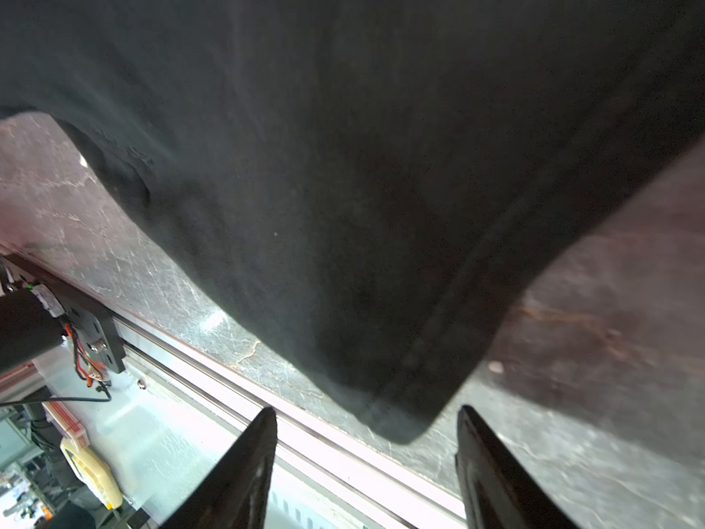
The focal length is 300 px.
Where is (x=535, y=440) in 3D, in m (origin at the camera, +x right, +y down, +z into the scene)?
(0.067, 0.060, 0.107)

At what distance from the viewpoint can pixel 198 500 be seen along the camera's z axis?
63mm

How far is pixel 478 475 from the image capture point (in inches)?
3.09

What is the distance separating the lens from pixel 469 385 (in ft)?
0.368

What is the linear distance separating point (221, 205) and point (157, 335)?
173 mm

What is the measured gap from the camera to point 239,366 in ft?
0.637

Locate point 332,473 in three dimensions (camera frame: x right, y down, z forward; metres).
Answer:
(-0.012, 0.121, 0.188)

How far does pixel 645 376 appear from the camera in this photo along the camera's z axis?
0.267ft

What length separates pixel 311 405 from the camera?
0.171 m

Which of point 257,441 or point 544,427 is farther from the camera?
point 544,427

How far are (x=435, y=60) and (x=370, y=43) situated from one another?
0.016 m

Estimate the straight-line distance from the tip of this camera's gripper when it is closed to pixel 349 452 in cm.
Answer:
9.1

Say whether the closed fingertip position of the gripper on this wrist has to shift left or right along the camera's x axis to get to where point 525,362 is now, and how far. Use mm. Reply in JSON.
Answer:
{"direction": "right", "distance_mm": 55}

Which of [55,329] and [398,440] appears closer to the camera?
[398,440]

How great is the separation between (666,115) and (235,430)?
0.276 metres

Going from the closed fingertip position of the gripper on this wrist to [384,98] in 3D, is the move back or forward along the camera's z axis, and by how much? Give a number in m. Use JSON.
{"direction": "back", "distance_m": 0.020}

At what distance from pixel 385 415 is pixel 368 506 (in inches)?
3.30

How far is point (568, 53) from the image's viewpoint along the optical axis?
0.062 meters

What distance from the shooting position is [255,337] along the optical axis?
17.0cm

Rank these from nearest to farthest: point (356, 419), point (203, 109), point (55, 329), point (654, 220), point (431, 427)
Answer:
point (654, 220), point (203, 109), point (431, 427), point (356, 419), point (55, 329)

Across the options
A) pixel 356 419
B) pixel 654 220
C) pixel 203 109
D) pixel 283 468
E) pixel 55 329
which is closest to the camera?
pixel 654 220

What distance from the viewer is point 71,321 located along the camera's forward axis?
0.994 feet

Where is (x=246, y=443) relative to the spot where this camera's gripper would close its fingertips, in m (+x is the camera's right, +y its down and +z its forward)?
(-0.029, -0.005, -0.017)

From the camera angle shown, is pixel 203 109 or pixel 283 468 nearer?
pixel 203 109

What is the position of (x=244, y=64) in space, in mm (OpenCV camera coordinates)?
(-31, -54, 86)

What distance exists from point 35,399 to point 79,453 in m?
0.119

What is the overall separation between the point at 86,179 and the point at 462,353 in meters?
0.244
